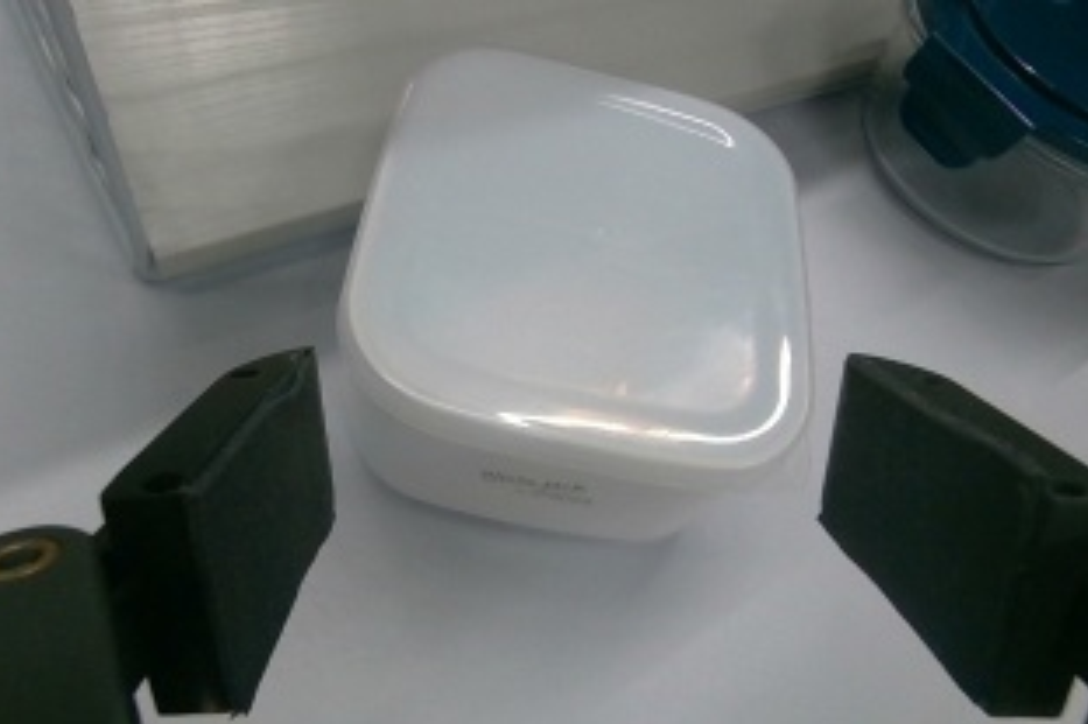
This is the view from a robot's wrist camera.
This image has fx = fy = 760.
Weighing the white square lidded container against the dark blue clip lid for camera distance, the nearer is the white square lidded container.
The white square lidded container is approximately 11.1 cm in width.
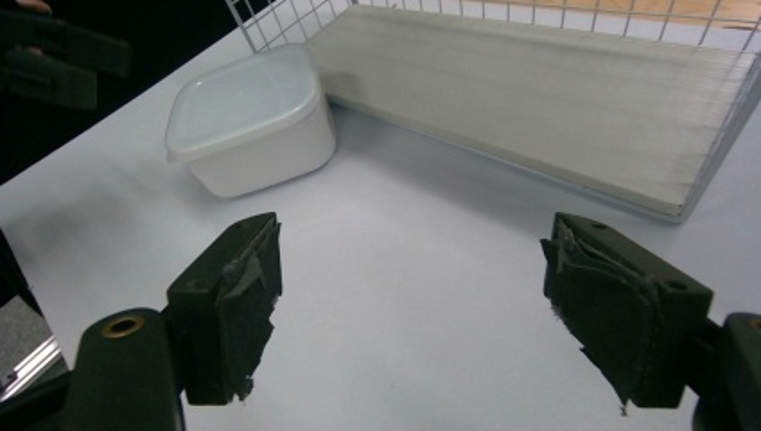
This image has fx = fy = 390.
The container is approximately 12.2 cm in width.
